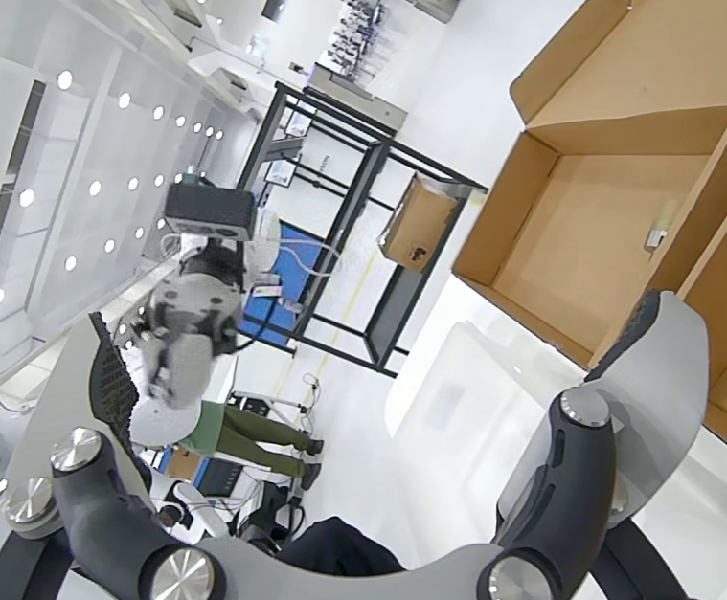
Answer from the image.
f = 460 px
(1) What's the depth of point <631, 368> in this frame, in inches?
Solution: Approximately 3.2 inches
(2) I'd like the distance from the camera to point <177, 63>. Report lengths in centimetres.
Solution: Approximately 537.8 centimetres
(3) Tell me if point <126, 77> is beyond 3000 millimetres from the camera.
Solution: Yep
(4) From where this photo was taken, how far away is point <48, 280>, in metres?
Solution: Approximately 4.997 metres
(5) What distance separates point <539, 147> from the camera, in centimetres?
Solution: Approximately 57.8 centimetres
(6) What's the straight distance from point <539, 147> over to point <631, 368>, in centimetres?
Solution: Approximately 56.7 centimetres
